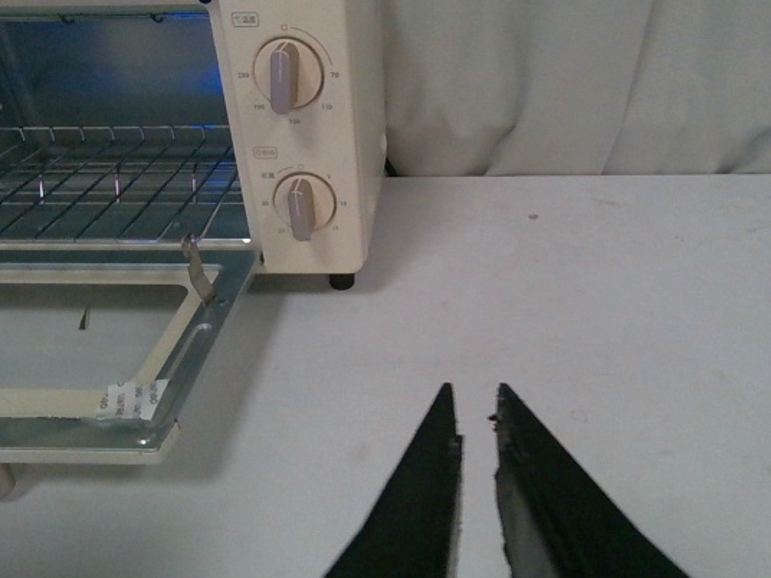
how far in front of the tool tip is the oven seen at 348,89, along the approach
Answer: 23.4 centimetres
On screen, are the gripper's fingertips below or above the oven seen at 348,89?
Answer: Below
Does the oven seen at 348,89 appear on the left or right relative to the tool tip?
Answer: Left
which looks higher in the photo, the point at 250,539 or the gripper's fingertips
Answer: The gripper's fingertips
